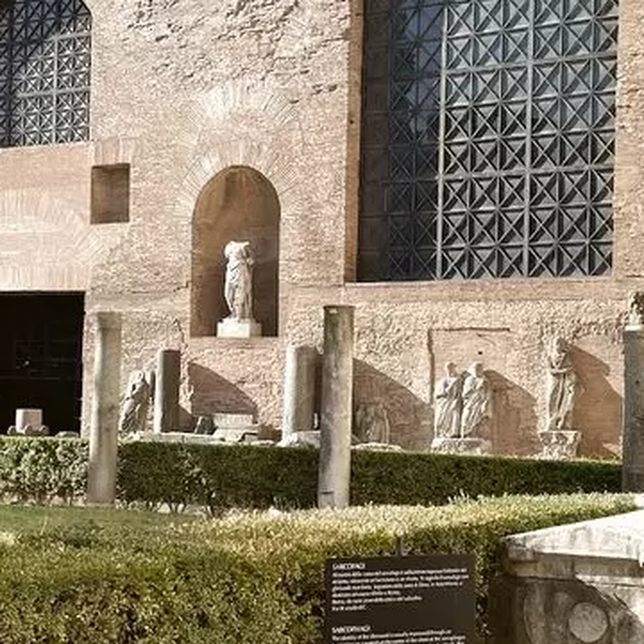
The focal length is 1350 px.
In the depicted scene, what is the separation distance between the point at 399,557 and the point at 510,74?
14208 mm

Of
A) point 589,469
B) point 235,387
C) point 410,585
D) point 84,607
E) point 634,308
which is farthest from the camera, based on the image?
point 235,387

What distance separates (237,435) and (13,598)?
1415 centimetres

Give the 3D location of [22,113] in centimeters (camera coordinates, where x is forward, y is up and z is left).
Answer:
(2099, 323, 465)

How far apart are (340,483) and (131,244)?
27.9ft

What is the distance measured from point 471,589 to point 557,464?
7.08 meters

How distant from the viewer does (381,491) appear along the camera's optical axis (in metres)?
12.3

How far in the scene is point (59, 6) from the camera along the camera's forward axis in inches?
822

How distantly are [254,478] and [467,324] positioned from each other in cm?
464

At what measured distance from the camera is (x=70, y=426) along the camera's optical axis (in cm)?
2051

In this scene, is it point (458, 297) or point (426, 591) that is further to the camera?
point (458, 297)

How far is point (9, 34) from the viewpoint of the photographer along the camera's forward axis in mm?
21267

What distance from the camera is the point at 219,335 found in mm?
18370

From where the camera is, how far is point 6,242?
2019 centimetres

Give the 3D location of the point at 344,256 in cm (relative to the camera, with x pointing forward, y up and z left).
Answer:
(1767, 85, -29)

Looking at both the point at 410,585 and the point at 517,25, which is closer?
the point at 410,585

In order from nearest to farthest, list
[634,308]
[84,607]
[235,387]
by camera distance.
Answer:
1. [84,607]
2. [634,308]
3. [235,387]

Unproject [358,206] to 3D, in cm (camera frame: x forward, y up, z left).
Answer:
(1809, 154, -49)

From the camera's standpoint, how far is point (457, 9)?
1783 cm

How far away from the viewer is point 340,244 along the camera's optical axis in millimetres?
17671

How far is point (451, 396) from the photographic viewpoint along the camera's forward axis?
16442 millimetres

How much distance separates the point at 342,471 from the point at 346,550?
7.44 m
